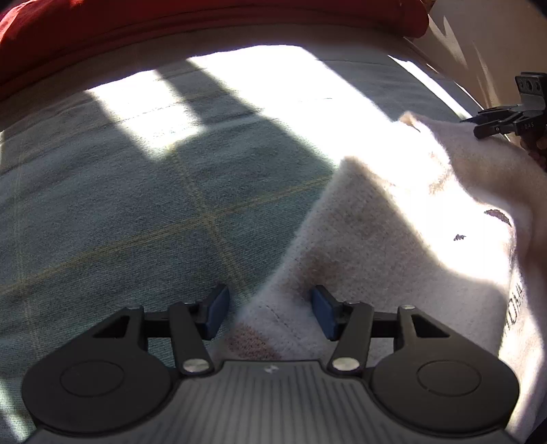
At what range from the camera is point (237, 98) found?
243mm

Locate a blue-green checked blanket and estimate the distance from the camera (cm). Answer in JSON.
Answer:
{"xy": [136, 212], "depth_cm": 16.5}

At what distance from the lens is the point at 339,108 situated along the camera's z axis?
0.265m

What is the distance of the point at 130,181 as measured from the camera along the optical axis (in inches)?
6.90

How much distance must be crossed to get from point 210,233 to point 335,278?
87mm

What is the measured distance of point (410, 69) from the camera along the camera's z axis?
420mm

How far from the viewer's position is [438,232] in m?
0.187

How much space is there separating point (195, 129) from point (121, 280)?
14.7 cm

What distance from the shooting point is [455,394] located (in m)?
0.039

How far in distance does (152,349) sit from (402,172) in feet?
0.794

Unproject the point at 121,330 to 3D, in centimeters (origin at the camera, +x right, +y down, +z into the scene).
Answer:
(-5.8, 3.9, 8.1)

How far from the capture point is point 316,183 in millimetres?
205

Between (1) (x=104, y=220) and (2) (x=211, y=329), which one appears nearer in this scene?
(2) (x=211, y=329)

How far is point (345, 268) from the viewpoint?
0.157 metres

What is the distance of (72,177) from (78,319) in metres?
0.121

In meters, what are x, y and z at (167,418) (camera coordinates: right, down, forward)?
(-0.022, 0.039, 0.039)

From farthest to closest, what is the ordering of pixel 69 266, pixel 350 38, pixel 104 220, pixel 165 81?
1. pixel 350 38
2. pixel 165 81
3. pixel 104 220
4. pixel 69 266

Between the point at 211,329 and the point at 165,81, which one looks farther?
the point at 165,81
